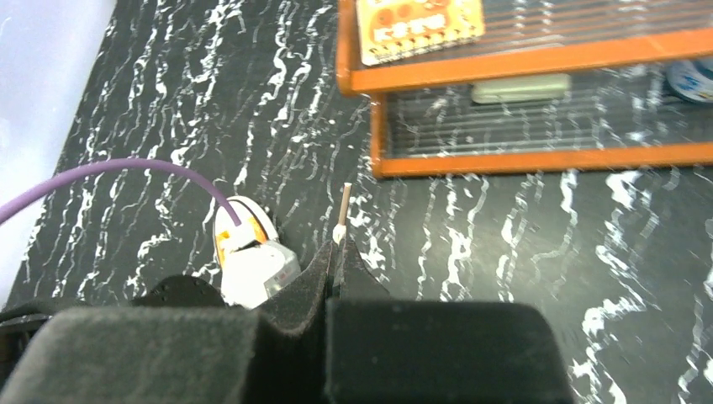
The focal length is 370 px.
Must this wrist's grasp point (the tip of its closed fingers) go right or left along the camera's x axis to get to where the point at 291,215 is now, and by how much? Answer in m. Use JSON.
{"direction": "left", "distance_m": 0.083}

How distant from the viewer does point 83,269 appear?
1.910ft

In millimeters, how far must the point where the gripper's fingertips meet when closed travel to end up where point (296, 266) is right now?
207

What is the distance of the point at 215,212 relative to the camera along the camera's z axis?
537mm

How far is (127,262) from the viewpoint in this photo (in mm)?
561

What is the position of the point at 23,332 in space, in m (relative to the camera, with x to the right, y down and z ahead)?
(-0.195, 0.074, 0.211)

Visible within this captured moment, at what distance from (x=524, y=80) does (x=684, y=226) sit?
228 mm

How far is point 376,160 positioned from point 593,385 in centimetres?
33.4

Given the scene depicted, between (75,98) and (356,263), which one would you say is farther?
(75,98)

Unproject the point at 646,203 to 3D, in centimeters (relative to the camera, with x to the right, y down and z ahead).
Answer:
(31.4, -0.3, 39.2)

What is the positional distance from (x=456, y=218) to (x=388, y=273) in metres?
0.107

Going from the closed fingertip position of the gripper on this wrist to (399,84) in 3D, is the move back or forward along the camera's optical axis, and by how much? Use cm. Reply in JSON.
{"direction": "forward", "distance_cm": 17.5}

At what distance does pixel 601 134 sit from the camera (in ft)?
1.367

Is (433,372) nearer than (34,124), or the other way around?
(433,372)

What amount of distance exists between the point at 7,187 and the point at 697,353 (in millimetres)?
997

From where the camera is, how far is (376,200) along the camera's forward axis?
0.474 meters

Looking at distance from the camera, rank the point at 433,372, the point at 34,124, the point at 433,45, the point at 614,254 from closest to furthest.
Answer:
1. the point at 433,372
2. the point at 433,45
3. the point at 614,254
4. the point at 34,124

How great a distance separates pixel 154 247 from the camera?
55.4cm

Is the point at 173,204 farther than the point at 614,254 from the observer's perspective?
Yes

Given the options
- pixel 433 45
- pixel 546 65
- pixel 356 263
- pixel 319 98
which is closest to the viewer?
pixel 356 263

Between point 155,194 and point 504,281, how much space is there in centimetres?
52.3

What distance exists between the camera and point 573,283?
1.297ft

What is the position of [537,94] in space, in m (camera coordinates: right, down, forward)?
(0.213, -0.131, 0.428)

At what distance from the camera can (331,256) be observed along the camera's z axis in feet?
0.399

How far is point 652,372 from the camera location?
1.185ft

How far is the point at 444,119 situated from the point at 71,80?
2.284 feet

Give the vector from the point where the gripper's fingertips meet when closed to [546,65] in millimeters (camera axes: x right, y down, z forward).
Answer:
(161, -131, 144)
